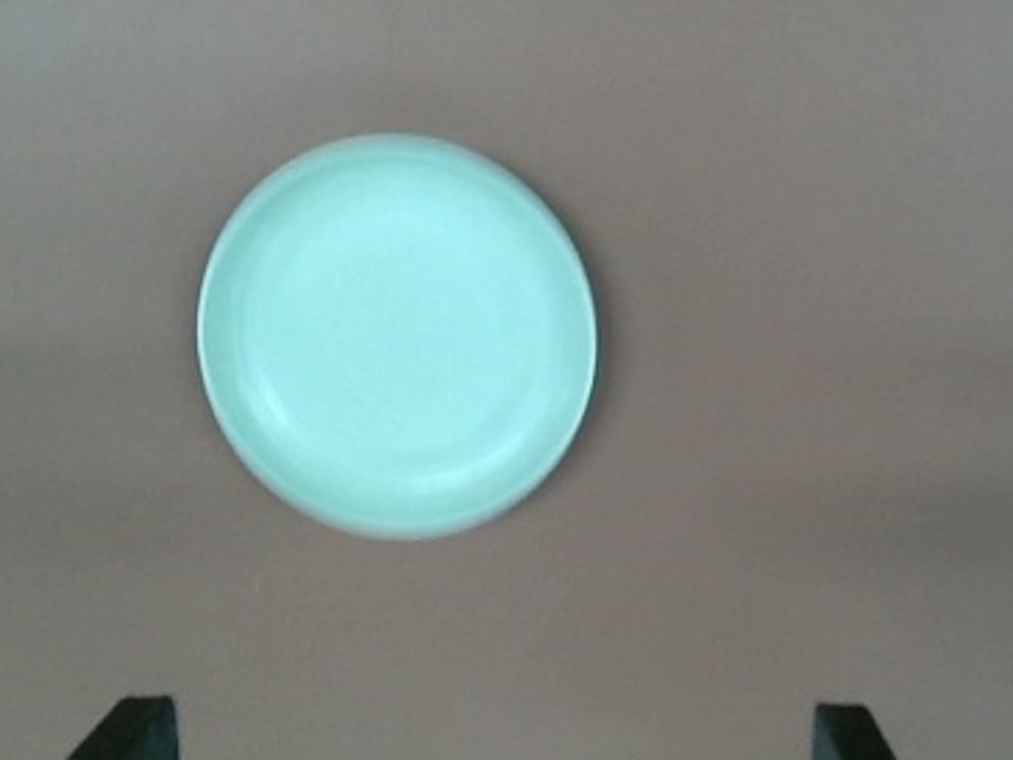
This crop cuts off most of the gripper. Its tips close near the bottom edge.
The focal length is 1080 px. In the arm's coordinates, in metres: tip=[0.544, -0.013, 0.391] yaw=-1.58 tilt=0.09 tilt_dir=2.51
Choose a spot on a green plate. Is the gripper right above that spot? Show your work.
Green plate: at (396, 335)
Where the gripper would land: (589, 312)
Gap right in the image ≈ -0.100 m
Gap up in the image ≈ -0.014 m
Image right, in the arm's axes = (cos(yaw), sin(yaw)) = (cos(-1.58), sin(-1.58)) = (-0.009, -1.000)
Image up, in the arm's axes = (-sin(yaw), cos(yaw)) = (1.000, -0.009)
Move = gap right × image right + gap up × image up = -0.100 × (-0.009, -1.000) + (-0.014) × (1.000, -0.009) = (-0.013, 0.100) m
New position = tip + move = (0.544, -0.013) + (-0.013, 0.100) = (0.531, 0.087) m
Length of the move = √((-0.013)² + 0.100²) = 0.101 m
Lined up (within 0.02 m)? 0.101 ≥ 0.02, so no
